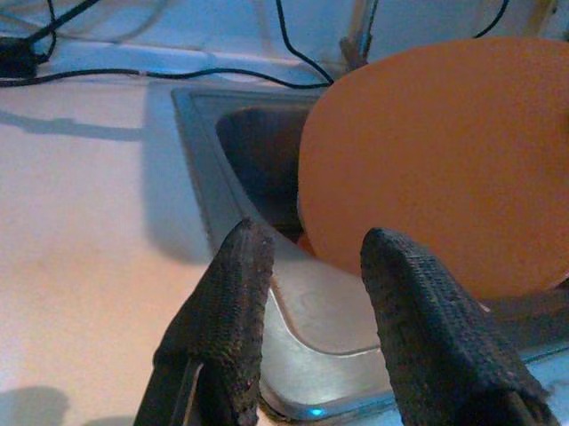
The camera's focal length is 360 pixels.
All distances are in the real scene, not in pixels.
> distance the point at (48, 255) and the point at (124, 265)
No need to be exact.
4 cm
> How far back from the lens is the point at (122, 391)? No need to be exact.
13 cm
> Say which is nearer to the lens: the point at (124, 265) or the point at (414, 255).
the point at (414, 255)
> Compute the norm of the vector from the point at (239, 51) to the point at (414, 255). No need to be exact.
53 cm
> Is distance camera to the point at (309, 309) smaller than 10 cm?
no
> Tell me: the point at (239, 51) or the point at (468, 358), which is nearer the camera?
the point at (468, 358)
